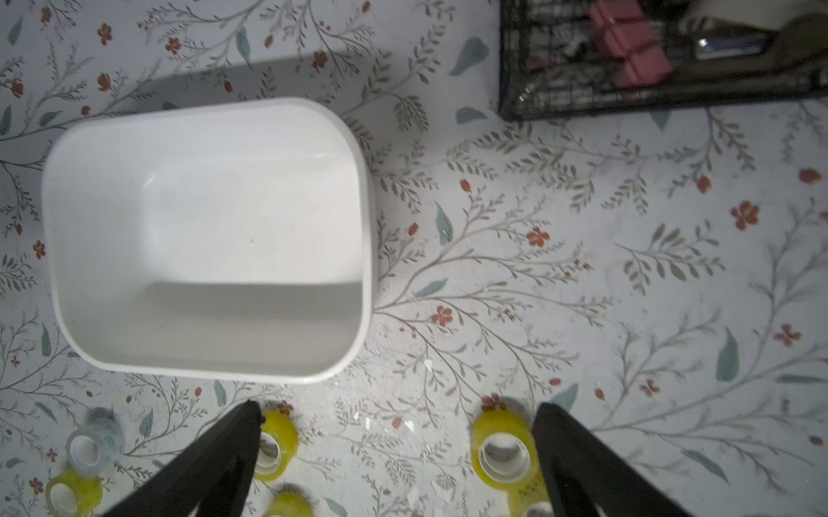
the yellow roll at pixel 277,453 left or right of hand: Left
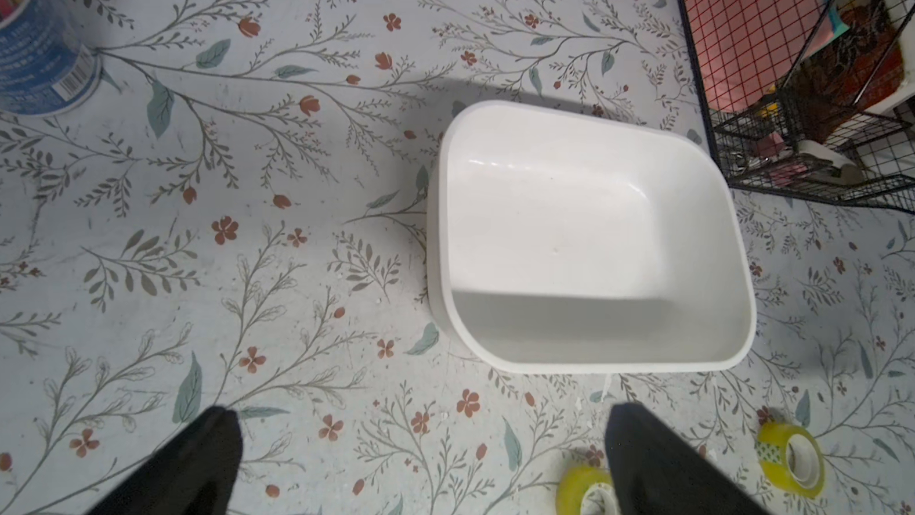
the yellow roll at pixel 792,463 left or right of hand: Right
